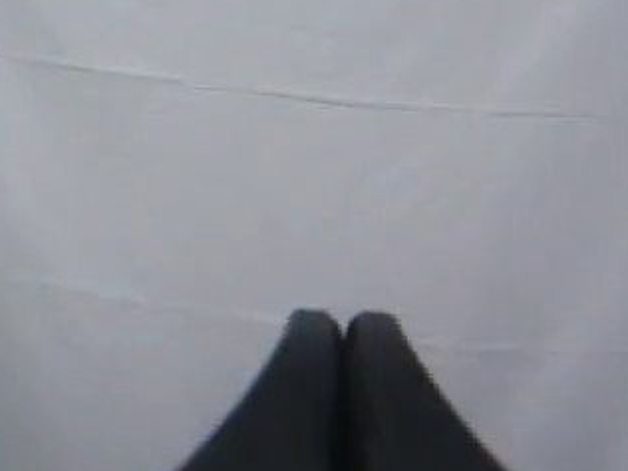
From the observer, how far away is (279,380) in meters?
0.100

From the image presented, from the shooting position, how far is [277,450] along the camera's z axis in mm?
85

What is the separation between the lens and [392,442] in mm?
88

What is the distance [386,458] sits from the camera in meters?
0.086
